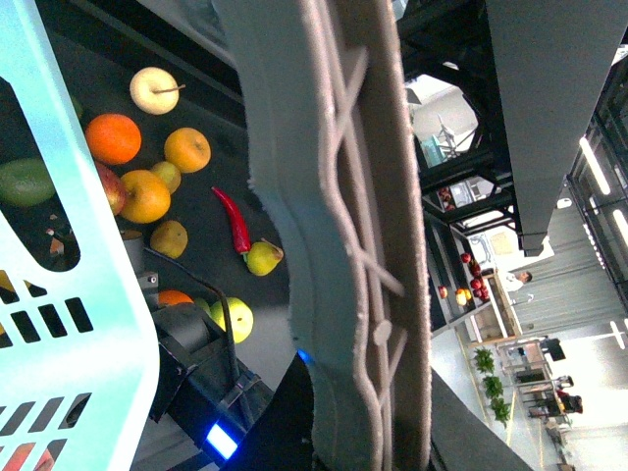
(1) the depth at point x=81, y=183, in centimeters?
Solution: 19.7 centimeters
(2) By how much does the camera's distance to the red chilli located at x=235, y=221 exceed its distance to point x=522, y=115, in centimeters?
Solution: 35.1 centimeters
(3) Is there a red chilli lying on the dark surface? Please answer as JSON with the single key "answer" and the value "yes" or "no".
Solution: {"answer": "yes"}
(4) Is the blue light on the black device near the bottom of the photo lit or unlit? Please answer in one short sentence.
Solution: The blue light is lit.
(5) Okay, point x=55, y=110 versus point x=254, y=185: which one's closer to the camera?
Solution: Point x=254, y=185
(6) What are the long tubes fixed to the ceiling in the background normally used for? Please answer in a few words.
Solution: Lighting the room
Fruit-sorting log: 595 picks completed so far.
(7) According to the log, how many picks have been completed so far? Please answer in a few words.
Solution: 595 picks
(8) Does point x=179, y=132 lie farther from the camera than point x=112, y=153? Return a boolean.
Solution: True
